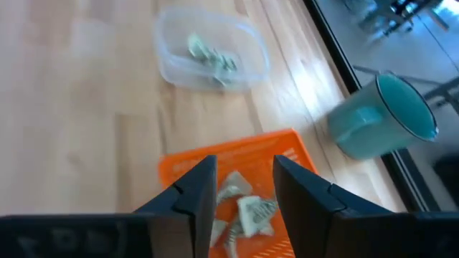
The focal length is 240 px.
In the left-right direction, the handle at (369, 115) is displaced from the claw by 165 mm right.
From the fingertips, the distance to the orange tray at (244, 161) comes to 151 mm.
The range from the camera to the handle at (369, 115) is 290 mm.
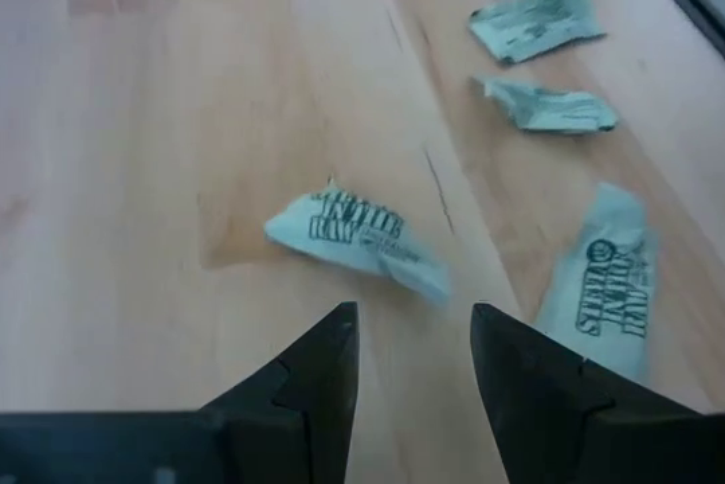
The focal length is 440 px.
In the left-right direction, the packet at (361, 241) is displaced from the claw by 14 mm left.
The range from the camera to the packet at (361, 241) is 116 mm.
